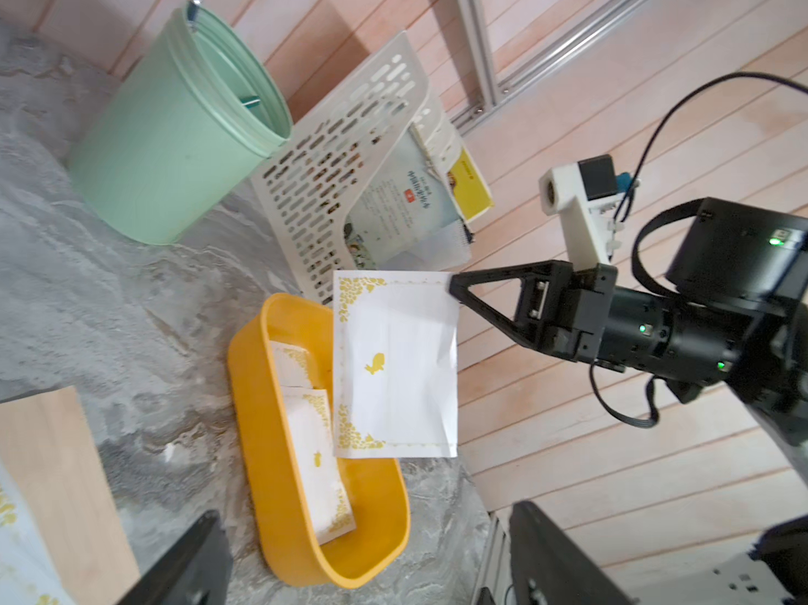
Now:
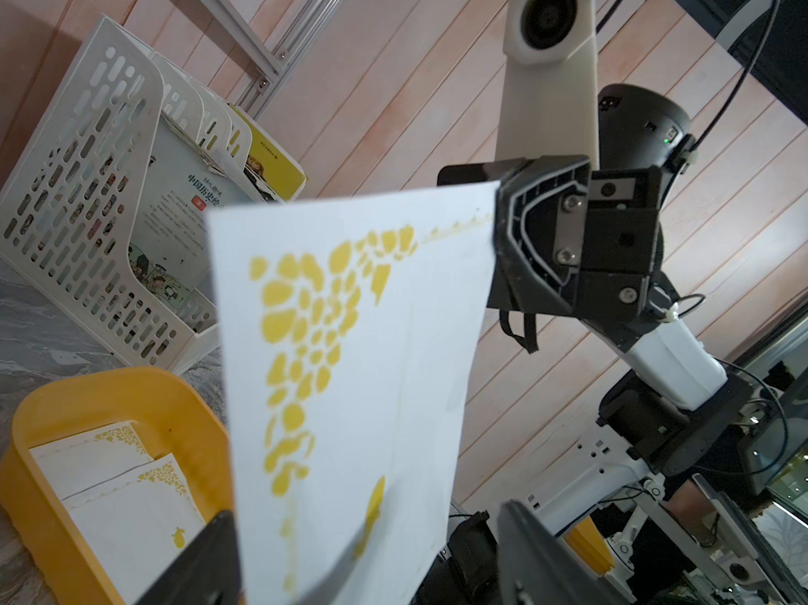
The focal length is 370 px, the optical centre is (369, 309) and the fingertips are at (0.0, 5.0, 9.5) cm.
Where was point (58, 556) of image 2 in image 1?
[262, 424]
